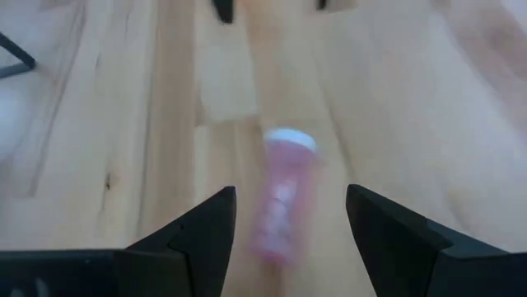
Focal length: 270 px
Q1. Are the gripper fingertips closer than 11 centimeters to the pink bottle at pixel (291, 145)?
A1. yep

